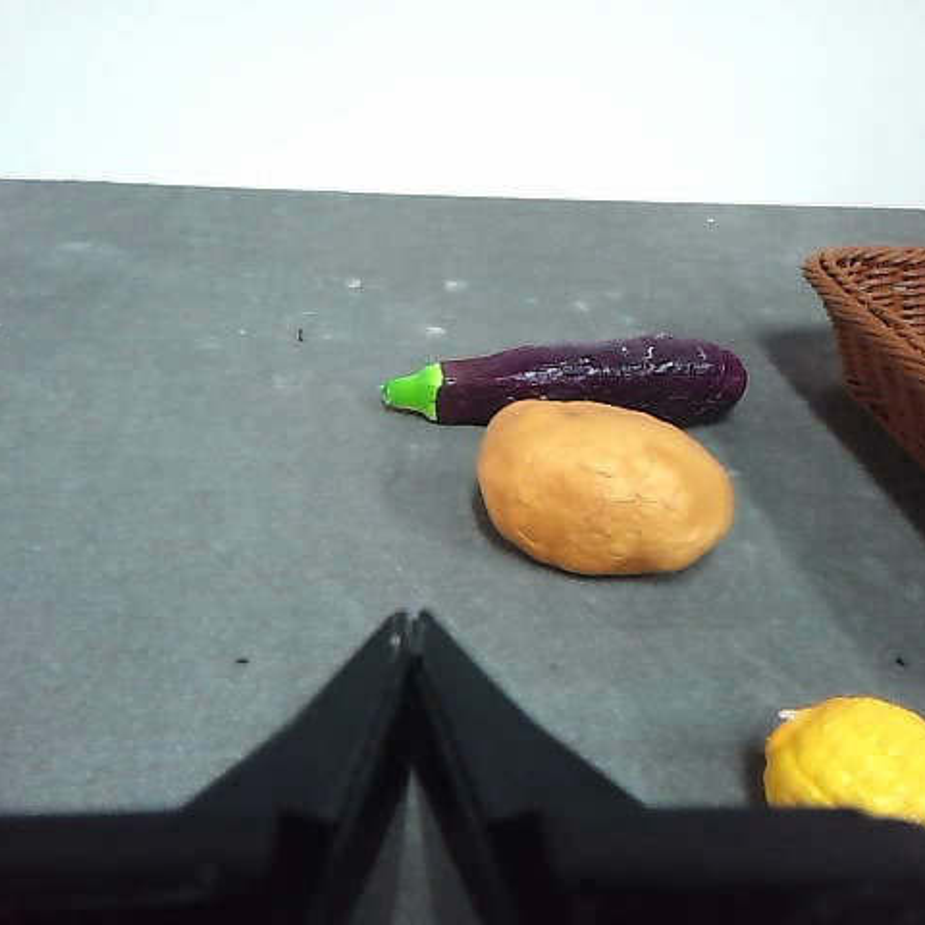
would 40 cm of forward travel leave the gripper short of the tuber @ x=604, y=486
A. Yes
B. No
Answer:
B. No
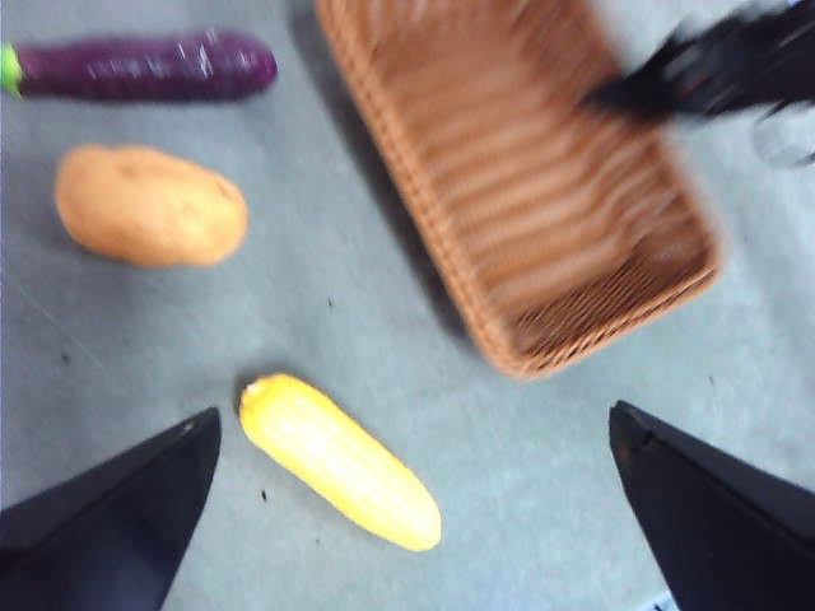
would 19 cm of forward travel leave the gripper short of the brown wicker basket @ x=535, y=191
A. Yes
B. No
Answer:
A. Yes
